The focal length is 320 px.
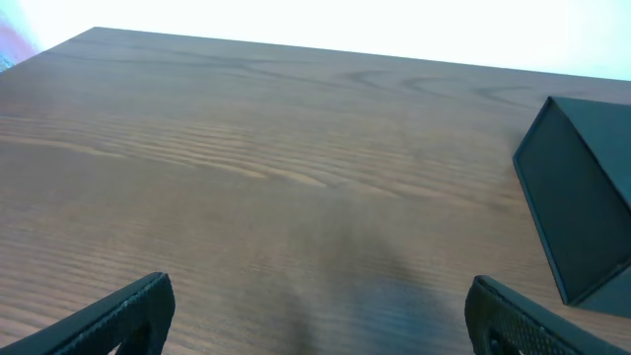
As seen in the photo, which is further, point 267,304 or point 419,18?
point 419,18

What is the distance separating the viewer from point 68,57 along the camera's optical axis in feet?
1.717

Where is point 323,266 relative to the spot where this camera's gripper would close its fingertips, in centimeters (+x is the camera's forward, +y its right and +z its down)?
(16.3, 0.6, 3.8)

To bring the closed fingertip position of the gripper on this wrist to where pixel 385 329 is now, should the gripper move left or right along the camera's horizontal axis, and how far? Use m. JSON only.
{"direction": "right", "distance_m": 0.048}

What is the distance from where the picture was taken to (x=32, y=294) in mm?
233

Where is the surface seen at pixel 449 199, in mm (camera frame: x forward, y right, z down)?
(319, 130, 22)

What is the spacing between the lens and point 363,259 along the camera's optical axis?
0.867 ft

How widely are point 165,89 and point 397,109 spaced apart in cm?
33.1

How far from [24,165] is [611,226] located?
1.706ft

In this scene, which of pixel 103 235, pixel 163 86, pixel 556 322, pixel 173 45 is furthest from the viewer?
pixel 173 45

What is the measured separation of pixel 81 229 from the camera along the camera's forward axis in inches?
10.87

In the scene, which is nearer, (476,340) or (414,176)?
(476,340)

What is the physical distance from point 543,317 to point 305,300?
18.9 cm

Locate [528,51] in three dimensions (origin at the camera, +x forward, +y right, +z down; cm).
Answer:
(54.4, 36.2, -21.7)

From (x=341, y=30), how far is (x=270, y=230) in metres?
0.432

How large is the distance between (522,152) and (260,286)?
311mm

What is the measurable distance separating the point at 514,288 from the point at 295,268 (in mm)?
173

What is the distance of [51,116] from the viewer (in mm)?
399

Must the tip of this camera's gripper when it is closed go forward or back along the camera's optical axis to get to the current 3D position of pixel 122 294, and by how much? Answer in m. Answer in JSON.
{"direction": "back", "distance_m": 0.019}

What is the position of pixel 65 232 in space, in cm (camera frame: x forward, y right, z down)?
(27.4, -21.8, 4.7)

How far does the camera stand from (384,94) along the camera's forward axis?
1.541 feet

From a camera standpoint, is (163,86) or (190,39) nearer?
(163,86)

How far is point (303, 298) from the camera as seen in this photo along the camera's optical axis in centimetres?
23.9

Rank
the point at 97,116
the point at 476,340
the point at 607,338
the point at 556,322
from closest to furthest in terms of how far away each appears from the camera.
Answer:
1. the point at 556,322
2. the point at 476,340
3. the point at 607,338
4. the point at 97,116

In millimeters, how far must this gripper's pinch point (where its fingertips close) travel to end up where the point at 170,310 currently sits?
44

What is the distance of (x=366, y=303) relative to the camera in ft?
0.779

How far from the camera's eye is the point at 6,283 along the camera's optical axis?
238mm
